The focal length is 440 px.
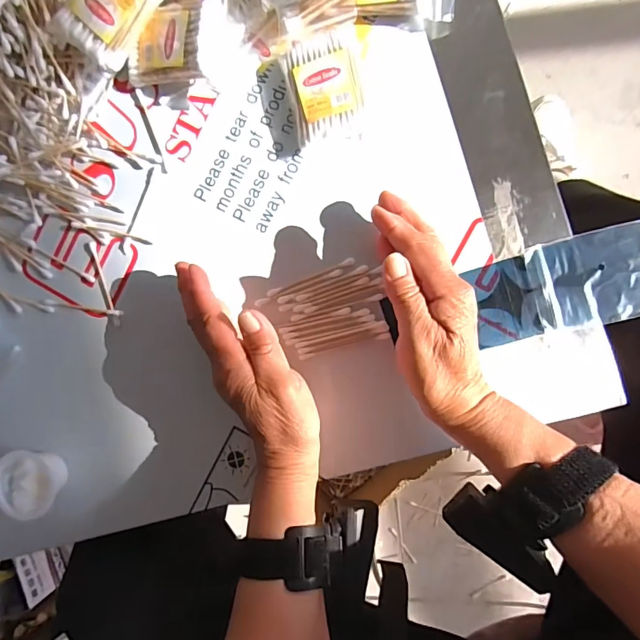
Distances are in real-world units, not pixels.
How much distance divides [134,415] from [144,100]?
25.9 centimetres

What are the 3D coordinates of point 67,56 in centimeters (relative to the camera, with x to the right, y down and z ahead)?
(-20.1, -21.1, 35.3)

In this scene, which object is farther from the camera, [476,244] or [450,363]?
[476,244]

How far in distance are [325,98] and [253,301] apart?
0.162 metres

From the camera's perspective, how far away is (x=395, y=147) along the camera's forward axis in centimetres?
34.2

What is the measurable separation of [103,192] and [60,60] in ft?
0.348

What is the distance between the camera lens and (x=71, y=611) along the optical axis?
37.1 cm

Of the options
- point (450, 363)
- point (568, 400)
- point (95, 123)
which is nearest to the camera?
point (450, 363)

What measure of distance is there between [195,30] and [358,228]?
18.3 cm

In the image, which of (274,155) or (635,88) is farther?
(635,88)

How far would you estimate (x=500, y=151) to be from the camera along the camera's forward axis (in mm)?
328

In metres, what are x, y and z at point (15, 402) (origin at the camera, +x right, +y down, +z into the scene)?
(-0.263, 0.072, 0.382)

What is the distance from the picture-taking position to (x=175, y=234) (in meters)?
0.360

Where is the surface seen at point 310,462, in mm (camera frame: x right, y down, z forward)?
(-6, 94, 291)

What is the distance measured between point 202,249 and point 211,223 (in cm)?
2.3

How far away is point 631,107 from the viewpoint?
733 millimetres

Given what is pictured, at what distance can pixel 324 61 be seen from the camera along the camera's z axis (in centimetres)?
32.7

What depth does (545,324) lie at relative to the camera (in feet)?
1.067

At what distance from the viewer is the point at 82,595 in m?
0.375

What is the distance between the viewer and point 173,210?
0.359 metres

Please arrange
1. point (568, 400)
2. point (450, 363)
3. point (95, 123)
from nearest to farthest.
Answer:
point (450, 363) < point (568, 400) < point (95, 123)

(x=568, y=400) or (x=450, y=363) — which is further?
(x=568, y=400)

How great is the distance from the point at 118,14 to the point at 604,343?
42.7 centimetres
